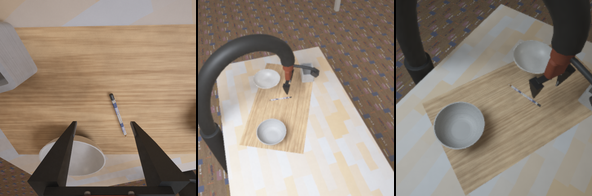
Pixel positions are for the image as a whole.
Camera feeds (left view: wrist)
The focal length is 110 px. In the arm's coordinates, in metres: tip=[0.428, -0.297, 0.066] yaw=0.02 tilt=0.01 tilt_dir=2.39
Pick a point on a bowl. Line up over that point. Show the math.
Bowl: at (80, 156)
Going straight down, the gripper lands at: (102, 101)
Gap right in the picture ~ -0.055 m
Gap up in the picture ~ -0.181 m
Picture right, in the arm's axes = (cos(yaw), sin(yaw)) = (cos(0.02), sin(0.02)) = (1.000, 0.020)
Picture up, in the arm's axes = (-sin(yaw), cos(yaw)) = (-0.020, 1.000)
Move = gap right * picture right + gap up * picture up = -0.055 * (1.000, 0.020) + (-0.181) * (-0.020, 1.000) = (-0.051, -0.182) m
Target = tip + move = (0.428, -0.297) + (-0.051, -0.182) = (0.377, -0.479) m
Distance to move = sqrt((-0.051)**2 + (-0.182)**2) = 0.189 m
Lined up already (within 0.02 m)? 0.189 >= 0.02, so no
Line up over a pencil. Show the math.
Pencil: at (117, 113)
Going straight down, the gripper lands at: (102, 101)
Gap right in the picture ~ 0.030 m
Gap up in the picture ~ -0.026 m
Picture right, in the arm's axes = (cos(yaw), sin(yaw)) = (cos(0.02), sin(0.02)) = (1.000, 0.020)
Picture up, in the arm's axes = (-sin(yaw), cos(yaw)) = (-0.020, 1.000)
Move = gap right * picture right + gap up * picture up = 0.030 * (1.000, 0.020) + (-0.026) * (-0.020, 1.000) = (0.031, -0.025) m
Target = tip + move = (0.428, -0.297) + (0.031, -0.025) = (0.459, -0.322) m
Distance to move = sqrt(0.031**2 + (-0.025)**2) = 0.040 m
Lined up already (within 0.02 m)? 0.040 >= 0.02, so no
